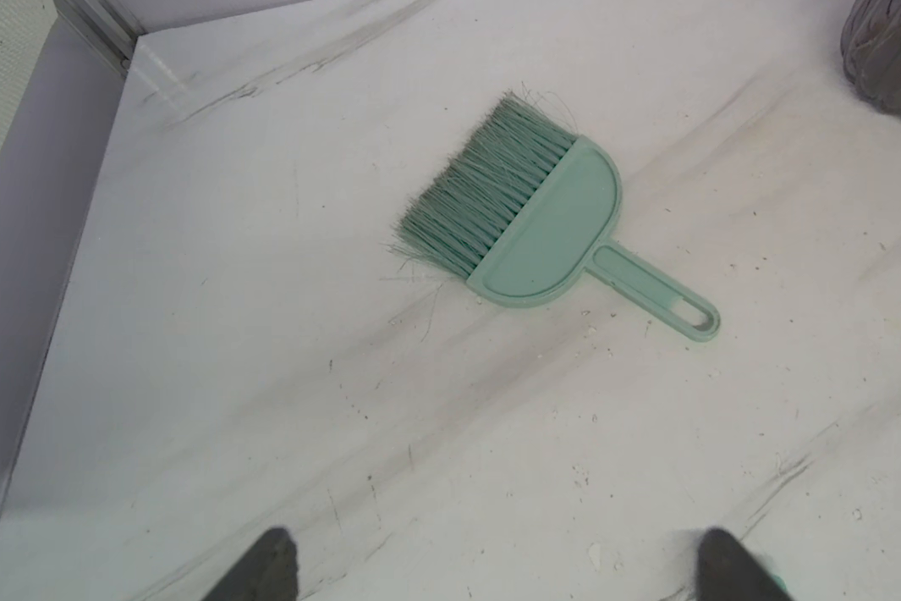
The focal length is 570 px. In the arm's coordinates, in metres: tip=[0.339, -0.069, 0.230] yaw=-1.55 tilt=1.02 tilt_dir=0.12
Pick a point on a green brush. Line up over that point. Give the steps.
Green brush: pixel (528, 232)
Spot straight below the gripper: (578, 590)
Error right in the picture ≈ -0.016 m
Error up in the picture ≈ 0.180 m
Picture right, in the arm's axes = (cos(yaw), sin(yaw)) = (cos(-1.55), sin(-1.55)) = (0.021, -1.000)
Picture up, in the arm's axes = (-sin(yaw), cos(yaw)) = (1.000, 0.021)
Move = error right * picture right + error up * picture up = -0.016 * (0.021, -1.000) + 0.180 * (1.000, 0.021) = (0.180, 0.020) m
Target = tip + move = (0.339, -0.069) + (0.180, 0.020) = (0.519, -0.049) m
Length of the move = sqrt(0.180^2 + 0.020^2) = 0.181 m
Lined up to begin with (within 0.02 m)? 0.181 >= 0.02, so no
